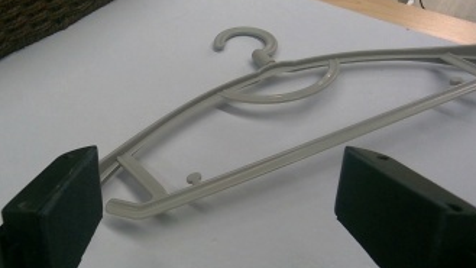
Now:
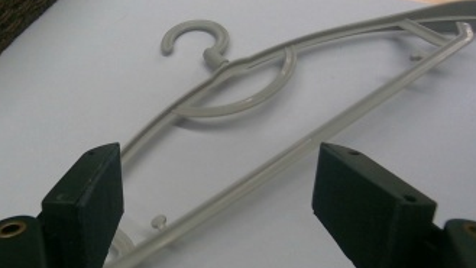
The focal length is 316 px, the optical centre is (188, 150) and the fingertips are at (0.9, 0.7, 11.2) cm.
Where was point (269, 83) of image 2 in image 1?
[311, 84]
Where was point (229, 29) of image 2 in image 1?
[278, 38]
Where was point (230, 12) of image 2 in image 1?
[281, 25]
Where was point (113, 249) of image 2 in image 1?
[147, 195]
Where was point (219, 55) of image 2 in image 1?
[267, 56]
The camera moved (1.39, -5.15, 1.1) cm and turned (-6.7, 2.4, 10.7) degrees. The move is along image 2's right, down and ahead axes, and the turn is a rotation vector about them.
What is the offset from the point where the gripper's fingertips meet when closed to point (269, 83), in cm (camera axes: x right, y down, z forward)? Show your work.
In image 1: (311, 84)
Lens distortion: small
With the camera's turn undone = (311, 84) rotated by (6.7, -2.4, -10.7) degrees = (282, 24)
Disparity in y = 24 − 83 = -59 px
Pixels from centre = 24 − 150 = -126 px
Depth = (focal length × move down − pixels from centre × move ahead) / disparity = (316 × (-5.15) − (-126) × 1.1) / (-59) = (-1627.4 − (-138.6)) / (-59) = -1488.8 / (-59) = 25.2 cm
Right of the camera = (x − centre x) × depth / focal length = (269 − 188) × 25.2 / 316 = 6.5 cm
Down from the camera = (y − centre y) × depth / focal length = (83 − 150) × 25.2 / 316 = -5.3 cm
Offset = (right, down, depth) − fingertips = (6.5, -5.3, 25.2) − (0.9, 0.7, 11.2) = (5.6, -6.0, 14.0) cm
If I closed now, would that point be between the fingertips? no
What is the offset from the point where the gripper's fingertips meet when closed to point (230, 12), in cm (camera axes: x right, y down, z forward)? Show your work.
In image 1: (281, 25)
Lens distortion: small
With the camera's turn undone = (281, 25) rotated by (6.7, -2.4, -10.7) degrees = (242, -33)
Disparity in y = -33 − 12 = -45 px
Pixels from centre = -33 − 150 = -183 px
Depth = (focal length × move down − pixels from centre × move ahead) / disparity = (316 × (-5.15) − (-183) × 1.1) / (-45) = (-1627.4 − (-201.3)) / (-45) = -1426.1 / (-45) = 31.7 cm
Right of the camera = (x − centre x) × depth / focal length = (230 − 188) × 31.7 / 316 = 4.2 cm
Down from the camera = (y − centre y) × depth / focal length = (12 − 150) × 31.7 / 316 = -13.8 cm
Offset = (right, down, depth) − fingertips = (4.2, -13.8, 31.7) − (0.9, 0.7, 11.2) = (3.3, -14.5, 20.5) cm
If I closed now, would that point be between the fingertips? no
